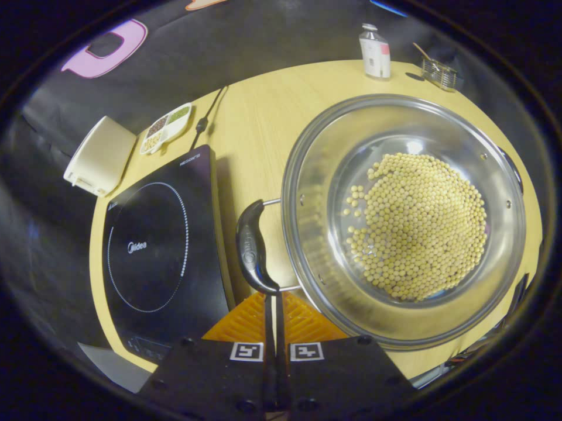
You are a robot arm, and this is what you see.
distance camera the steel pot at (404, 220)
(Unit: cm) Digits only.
17.1
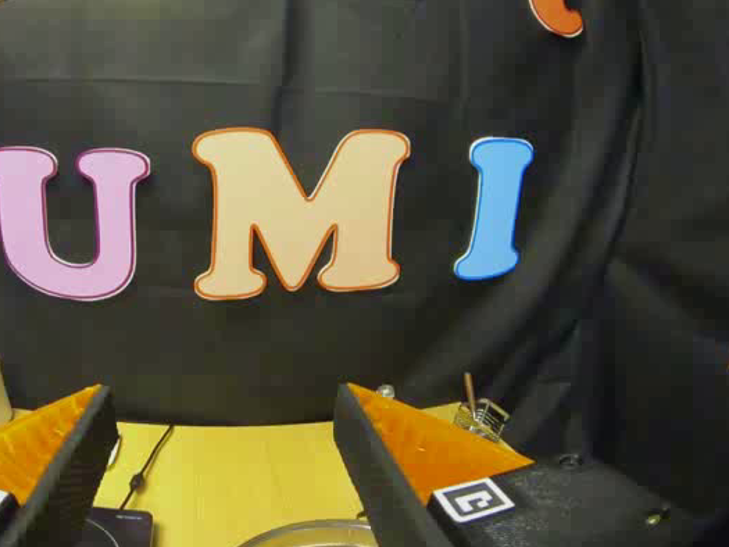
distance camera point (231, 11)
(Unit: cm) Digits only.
55.8
